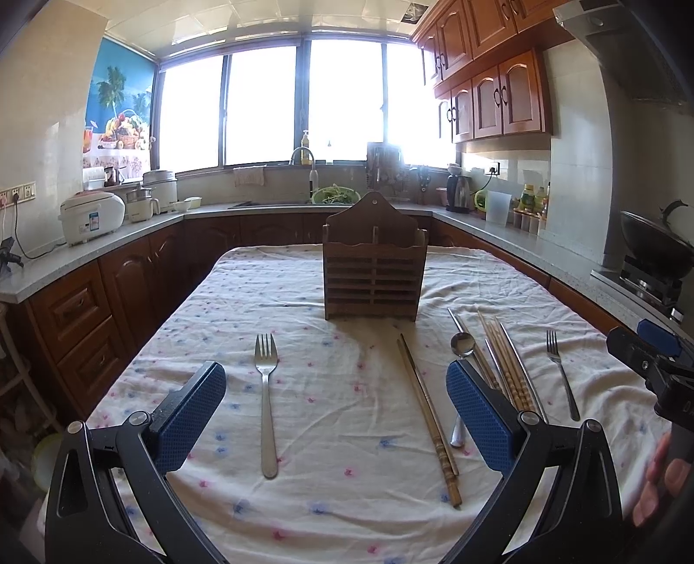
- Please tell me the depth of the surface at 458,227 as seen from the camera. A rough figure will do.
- 109 centimetres
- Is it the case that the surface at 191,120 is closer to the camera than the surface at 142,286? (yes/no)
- no
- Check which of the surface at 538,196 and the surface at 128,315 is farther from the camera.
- the surface at 538,196
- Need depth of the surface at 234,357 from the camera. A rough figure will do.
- 31 centimetres
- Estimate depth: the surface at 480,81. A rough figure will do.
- 102 centimetres
